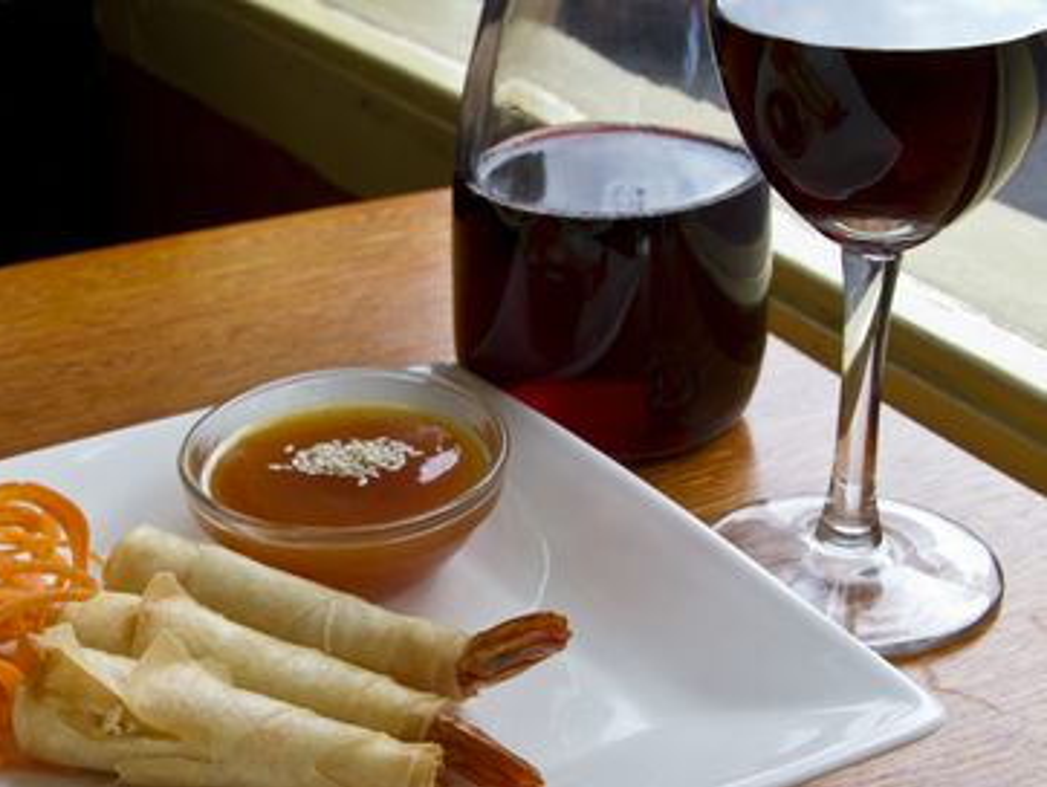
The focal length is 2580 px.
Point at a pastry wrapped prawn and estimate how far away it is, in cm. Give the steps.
Location: (302, 678)
Opposite edges: (76, 603), (539, 776)
Span in pixels = √((539 − 76)² + (776 − 603)²) = 494 px
Actual span ≈ 11.0 cm
Distance from the camera = focal length × actual span ÷ span in pixels = 2580 × 11.0 ÷ 494 = 57.4 cm
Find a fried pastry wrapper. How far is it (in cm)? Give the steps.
Location: (203, 730)
Opposite edges: (21, 690), (435, 782)
Span in pixels = √((435 − 21)² + (782 − 690)²) = 424 px
Actual span ≈ 9.2 cm
Distance from the camera = focal length × actual span ÷ span in pixels = 2580 × 9.2 ÷ 424 = 56.0 cm
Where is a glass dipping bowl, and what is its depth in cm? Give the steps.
Location: (348, 542)
Opposite edges: (183, 481), (501, 478)
Span in pixels = √((501 − 183)² + (481 − 478)²) = 318 px
Actual span ≈ 7.7 cm
Distance from the camera = focal length × actual span ÷ span in pixels = 2580 × 7.7 ÷ 318 = 62.5 cm
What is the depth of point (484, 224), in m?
0.69
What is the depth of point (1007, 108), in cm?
55.9
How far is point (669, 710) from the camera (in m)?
0.58
